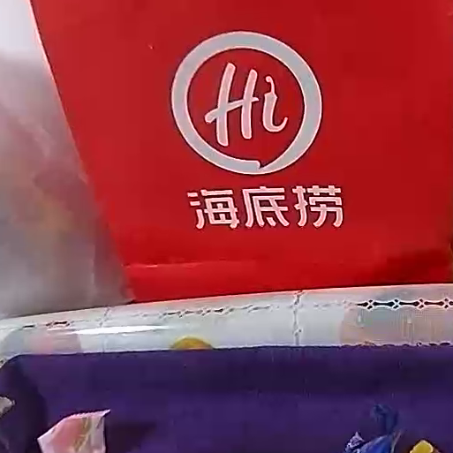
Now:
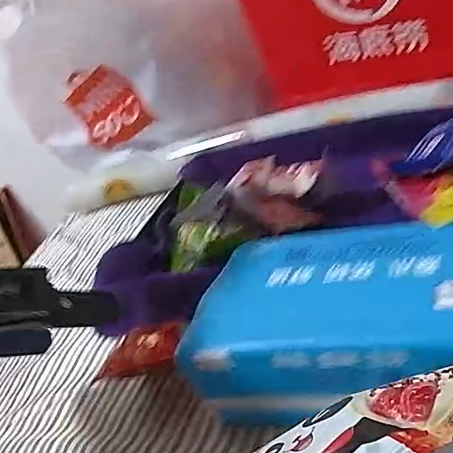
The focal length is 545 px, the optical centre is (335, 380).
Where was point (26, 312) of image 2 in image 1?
moved
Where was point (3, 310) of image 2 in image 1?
moved
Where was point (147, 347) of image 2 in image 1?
out of view
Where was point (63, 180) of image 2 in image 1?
out of view
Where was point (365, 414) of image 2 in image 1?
out of view
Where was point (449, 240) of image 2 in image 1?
out of view
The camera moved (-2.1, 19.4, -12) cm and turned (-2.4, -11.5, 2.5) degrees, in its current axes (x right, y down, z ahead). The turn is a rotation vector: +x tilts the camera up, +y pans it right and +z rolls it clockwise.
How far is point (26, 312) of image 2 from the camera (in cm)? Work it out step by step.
Match in image 1: it moved, so can't triangulate
Estimated depth ~ 19.6 cm
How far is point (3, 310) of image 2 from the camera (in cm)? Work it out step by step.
Match in image 1: it moved, so can't triangulate
Estimated depth ~ 18.9 cm
